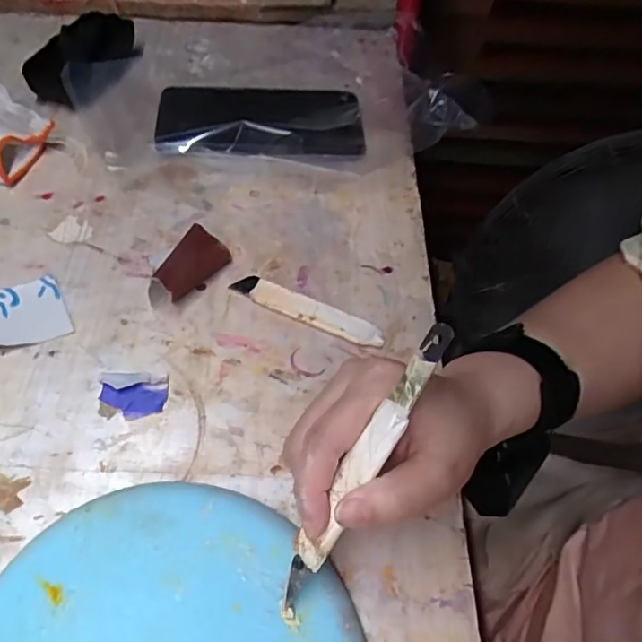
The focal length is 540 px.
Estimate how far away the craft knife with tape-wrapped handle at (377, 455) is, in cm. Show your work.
Edges: (444, 324), (281, 604)
True size parallel to the image plane ≈ 13.8 cm
Apparent size = √((444 - 281)² + (604 - 324)²) = 324 px
Distance from the camera = focal length · true size / apparent size = 540 · 13.8 / 324 = 23.0 cm
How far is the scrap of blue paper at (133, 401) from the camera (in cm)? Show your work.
Edges: (98, 399), (168, 399)
True size parallel to the image plane ≈ 4.1 cm
Apparent size = 168 - 98 = 70 px
Distance from the camera = focal length · true size / apparent size = 540 · 4.1 / 70 = 31.6 cm
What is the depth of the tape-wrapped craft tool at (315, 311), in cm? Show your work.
Edges: (233, 282), (383, 343)
True size parallel to the image plane ≈ 10.6 cm
Apparent size = √((383 - 233)² + (343 - 282)²) = 162 px
Distance from the camera = focal length · true size / apparent size = 540 · 10.6 / 162 = 35.3 cm
